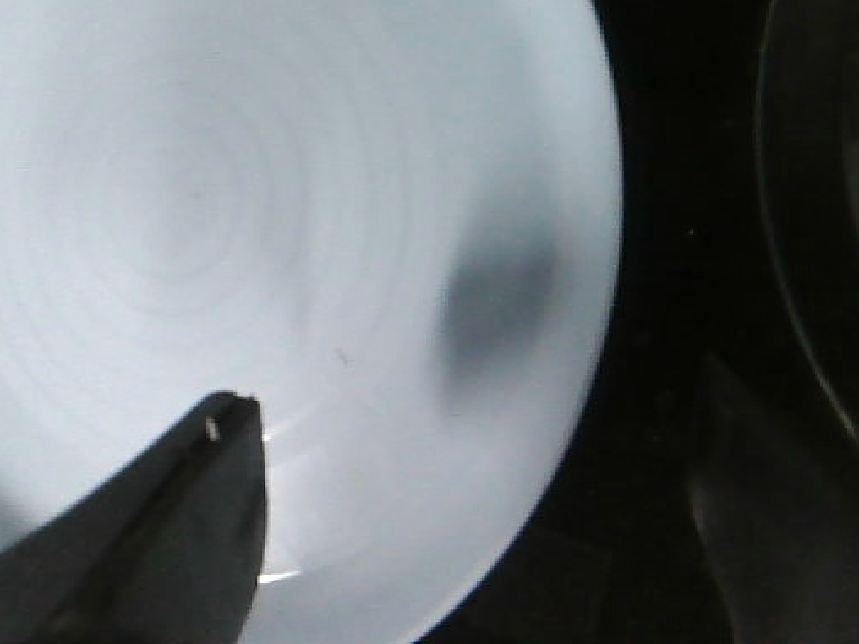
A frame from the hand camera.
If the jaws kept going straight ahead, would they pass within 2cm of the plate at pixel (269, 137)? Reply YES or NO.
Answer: NO.
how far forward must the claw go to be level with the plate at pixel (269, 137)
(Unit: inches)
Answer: Around 2.2in to go.
